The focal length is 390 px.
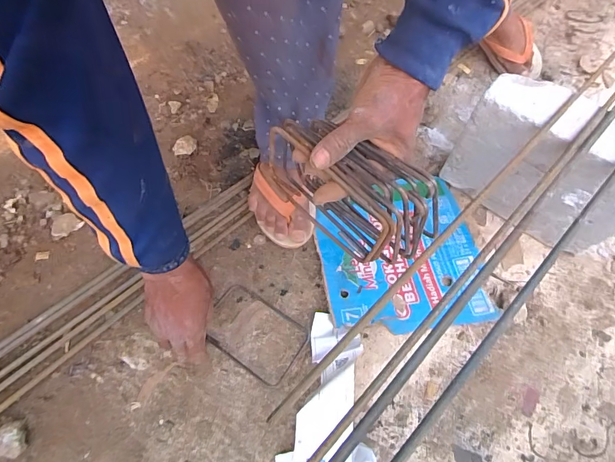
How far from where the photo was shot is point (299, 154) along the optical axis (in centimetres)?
35.4

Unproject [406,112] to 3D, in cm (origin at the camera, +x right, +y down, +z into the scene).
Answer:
(8.3, -9.9, 32.3)

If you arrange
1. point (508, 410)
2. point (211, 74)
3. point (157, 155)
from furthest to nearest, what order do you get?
point (211, 74) → point (508, 410) → point (157, 155)

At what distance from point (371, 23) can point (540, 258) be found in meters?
0.638

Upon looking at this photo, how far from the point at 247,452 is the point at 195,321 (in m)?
0.183

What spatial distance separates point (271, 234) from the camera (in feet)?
2.022

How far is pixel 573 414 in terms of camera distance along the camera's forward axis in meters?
0.515

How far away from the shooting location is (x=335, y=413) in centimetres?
46.5

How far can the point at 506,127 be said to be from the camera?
0.535 m

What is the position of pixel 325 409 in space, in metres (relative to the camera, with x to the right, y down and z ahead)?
(0.022, 0.215, 0.469)

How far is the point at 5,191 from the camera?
0.663m

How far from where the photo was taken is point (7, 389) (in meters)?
0.514

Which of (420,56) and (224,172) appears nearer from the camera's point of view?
(420,56)

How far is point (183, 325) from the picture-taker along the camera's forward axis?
461mm

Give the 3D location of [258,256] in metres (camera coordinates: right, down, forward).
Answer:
(-0.078, 0.041, 0.616)

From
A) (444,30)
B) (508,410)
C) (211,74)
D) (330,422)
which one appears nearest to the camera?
(444,30)

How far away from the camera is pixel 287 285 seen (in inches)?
23.25

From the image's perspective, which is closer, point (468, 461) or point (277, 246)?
point (468, 461)

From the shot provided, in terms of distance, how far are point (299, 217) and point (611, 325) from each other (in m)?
0.494

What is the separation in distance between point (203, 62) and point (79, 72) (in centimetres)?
66.2

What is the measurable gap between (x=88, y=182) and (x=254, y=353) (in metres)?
0.342

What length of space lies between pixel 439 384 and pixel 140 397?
401mm

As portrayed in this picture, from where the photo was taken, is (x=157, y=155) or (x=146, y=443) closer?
(x=157, y=155)
